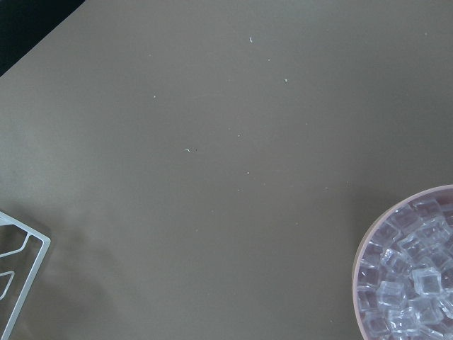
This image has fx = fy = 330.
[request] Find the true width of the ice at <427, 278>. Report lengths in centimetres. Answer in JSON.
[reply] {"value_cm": 2.7}
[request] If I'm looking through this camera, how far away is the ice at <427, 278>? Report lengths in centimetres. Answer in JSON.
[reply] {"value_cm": 33.2}
